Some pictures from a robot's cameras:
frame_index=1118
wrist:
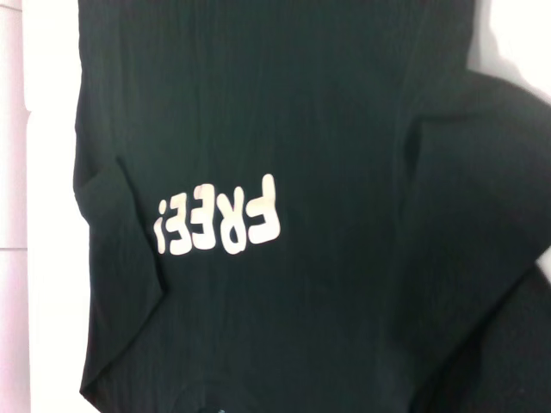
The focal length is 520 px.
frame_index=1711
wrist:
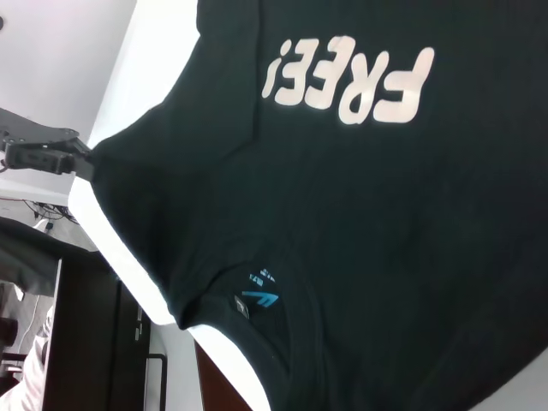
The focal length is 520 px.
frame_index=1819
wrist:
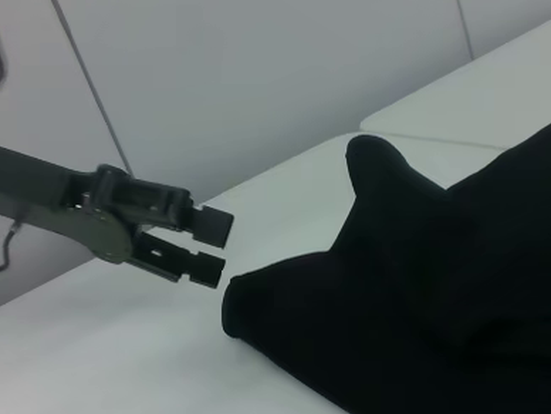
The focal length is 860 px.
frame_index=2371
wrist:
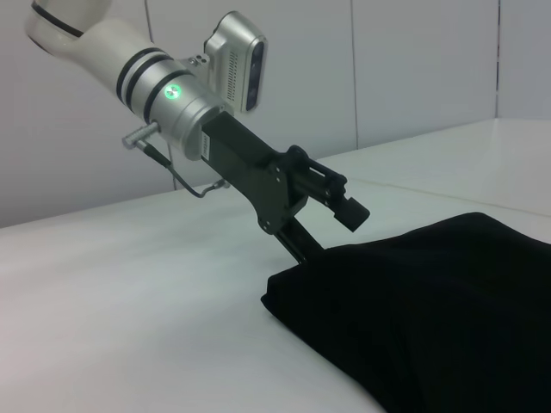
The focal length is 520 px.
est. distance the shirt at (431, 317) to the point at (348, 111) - 75 cm
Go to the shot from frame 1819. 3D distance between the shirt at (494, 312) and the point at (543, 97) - 35 cm
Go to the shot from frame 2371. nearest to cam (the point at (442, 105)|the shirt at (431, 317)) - the shirt at (431, 317)
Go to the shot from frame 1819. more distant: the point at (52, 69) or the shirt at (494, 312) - the point at (52, 69)
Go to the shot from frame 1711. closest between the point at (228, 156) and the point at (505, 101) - the point at (505, 101)
